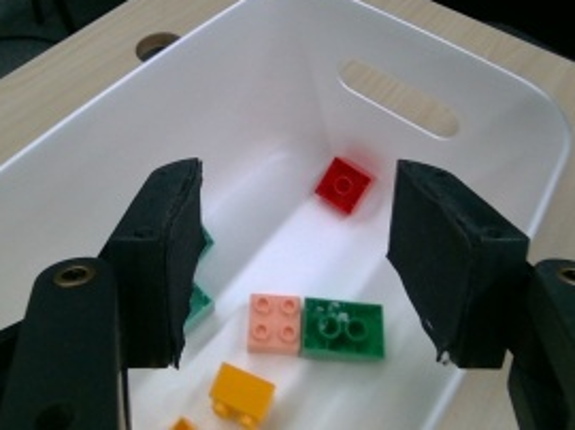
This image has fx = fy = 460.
Tell me if the pink brick near [273, 322] would slide into a 1 cm opening without touching the sides.
=> No
Across, is the red brick near [346, 182] bigger than 5 cm?
=> No
Is it the red brick near [346, 182] or the pink brick near [273, 322] that's farther from the camera? Answer in a sentence.
=> The red brick, it's more distant.
Depth check: which is nearer the camera, the white bin near [288, 79] or the green brick near [343, 326]? Answer in a sentence.
=> That's the green brick.
